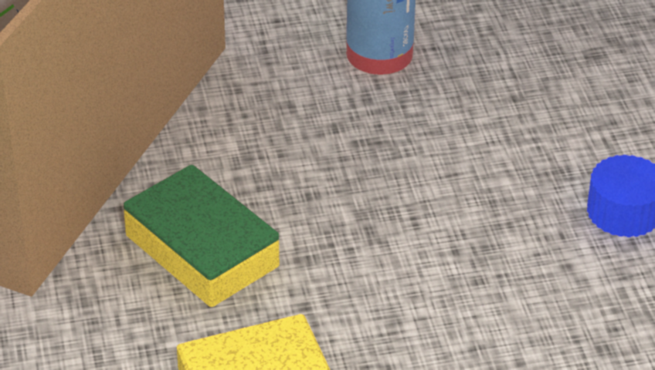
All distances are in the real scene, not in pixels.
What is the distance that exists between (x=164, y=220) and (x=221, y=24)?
22.8 cm

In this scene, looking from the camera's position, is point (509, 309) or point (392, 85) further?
point (392, 85)

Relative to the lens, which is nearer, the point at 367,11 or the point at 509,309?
the point at 509,309

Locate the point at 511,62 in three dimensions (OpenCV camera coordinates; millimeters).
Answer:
(144, -96, 1576)

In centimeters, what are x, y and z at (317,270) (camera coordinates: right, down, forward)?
(-0.7, 6.0, 140.6)

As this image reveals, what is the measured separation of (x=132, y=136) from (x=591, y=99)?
0.354m

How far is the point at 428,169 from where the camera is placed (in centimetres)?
148.4

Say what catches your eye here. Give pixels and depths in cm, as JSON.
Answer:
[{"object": "sponge", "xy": [201, 234], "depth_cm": 138.5}]

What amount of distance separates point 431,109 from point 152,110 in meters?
0.213

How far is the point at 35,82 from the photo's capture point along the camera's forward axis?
4.253ft

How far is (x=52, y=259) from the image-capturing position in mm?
1398

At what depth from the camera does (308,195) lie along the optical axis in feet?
4.798

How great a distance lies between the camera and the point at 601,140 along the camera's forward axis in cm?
150.9

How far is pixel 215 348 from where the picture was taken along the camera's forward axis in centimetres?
131.0

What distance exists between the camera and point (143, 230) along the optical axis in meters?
1.402

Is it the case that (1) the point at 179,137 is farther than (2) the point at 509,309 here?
Yes

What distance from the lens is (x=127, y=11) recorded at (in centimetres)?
139.5

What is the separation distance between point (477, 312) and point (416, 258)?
0.215ft
